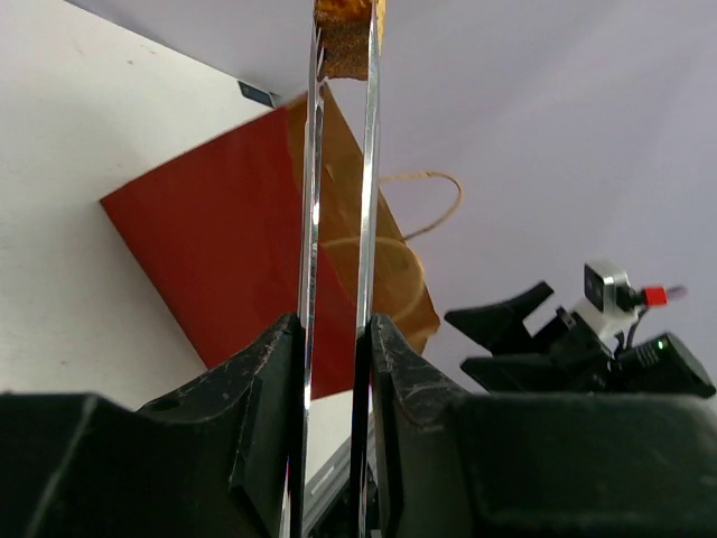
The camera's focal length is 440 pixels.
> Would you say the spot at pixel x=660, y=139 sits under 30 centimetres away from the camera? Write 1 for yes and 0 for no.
0
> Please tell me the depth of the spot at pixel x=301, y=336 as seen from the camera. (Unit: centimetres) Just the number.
13.6
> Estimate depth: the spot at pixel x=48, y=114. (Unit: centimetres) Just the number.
46.5
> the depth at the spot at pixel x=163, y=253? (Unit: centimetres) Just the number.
47.1
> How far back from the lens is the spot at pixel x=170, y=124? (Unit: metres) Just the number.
0.628
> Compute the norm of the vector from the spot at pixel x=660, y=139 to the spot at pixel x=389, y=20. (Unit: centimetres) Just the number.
53.5
